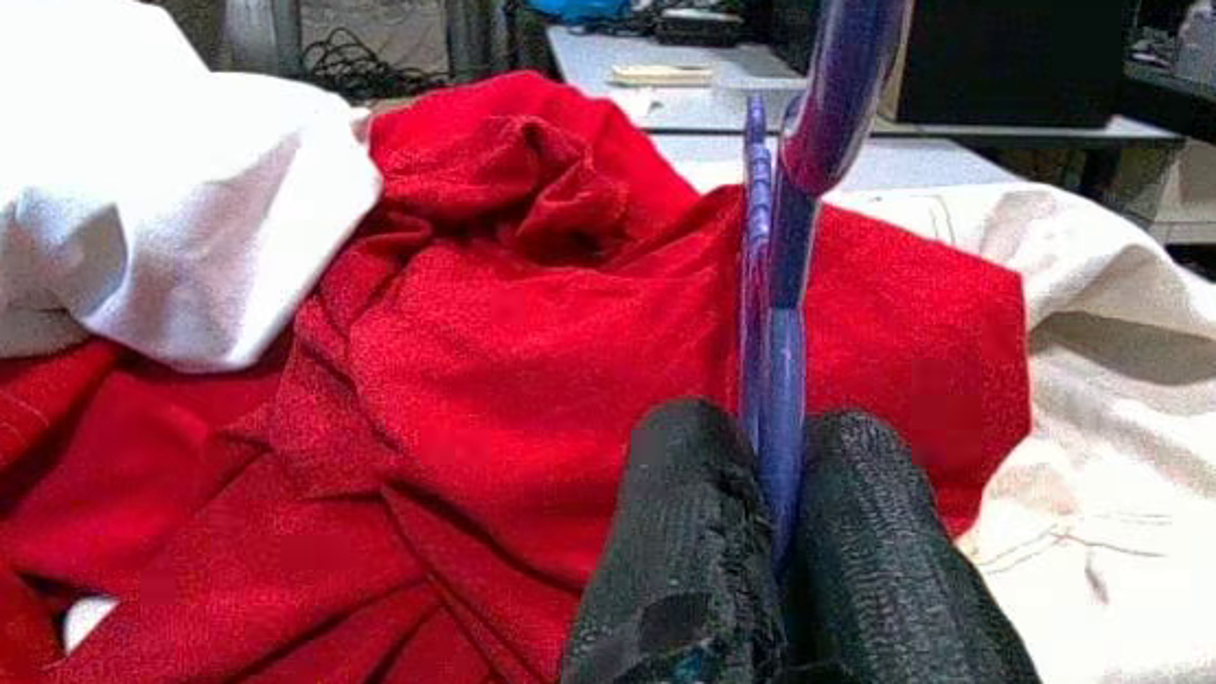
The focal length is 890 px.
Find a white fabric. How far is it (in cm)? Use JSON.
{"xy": [178, 196], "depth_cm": 25.4}
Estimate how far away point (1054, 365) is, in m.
0.41
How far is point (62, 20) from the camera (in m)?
0.28
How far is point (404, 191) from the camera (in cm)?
31.6
